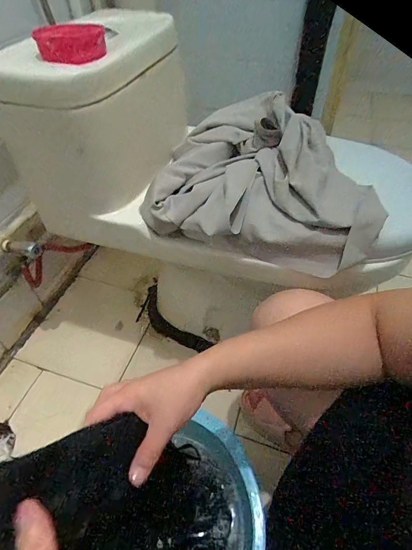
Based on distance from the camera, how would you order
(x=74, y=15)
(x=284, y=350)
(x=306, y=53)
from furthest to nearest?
1. (x=74, y=15)
2. (x=306, y=53)
3. (x=284, y=350)

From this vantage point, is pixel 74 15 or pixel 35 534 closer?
pixel 35 534

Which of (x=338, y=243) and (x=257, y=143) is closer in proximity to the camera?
(x=338, y=243)

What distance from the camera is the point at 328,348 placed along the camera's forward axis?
13.58 inches

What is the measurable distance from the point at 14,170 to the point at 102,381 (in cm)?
52.6

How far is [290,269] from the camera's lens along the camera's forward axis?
509mm

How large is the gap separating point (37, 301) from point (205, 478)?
25.61 inches

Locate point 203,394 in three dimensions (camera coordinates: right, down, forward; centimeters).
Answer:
(-0.2, 11.9, 32.9)

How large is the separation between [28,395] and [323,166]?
0.835 meters

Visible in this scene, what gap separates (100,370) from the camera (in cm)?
85.5

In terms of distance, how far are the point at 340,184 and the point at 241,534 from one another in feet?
1.939

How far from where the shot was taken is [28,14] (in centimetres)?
70.9

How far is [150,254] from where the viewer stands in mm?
601

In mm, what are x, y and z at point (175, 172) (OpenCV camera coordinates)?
(-49, -168, 539)

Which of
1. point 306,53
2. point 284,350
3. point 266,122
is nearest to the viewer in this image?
point 284,350

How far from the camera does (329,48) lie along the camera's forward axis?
1.426 ft

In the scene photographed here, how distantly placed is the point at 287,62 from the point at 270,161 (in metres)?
0.131

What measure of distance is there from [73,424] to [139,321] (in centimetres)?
29.8

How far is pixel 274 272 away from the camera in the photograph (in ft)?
1.710

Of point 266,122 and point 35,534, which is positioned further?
point 266,122

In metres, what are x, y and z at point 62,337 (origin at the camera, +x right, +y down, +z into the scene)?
(-0.401, 0.173, 0.917)

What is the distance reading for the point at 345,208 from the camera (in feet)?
1.561

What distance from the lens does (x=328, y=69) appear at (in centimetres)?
52.2
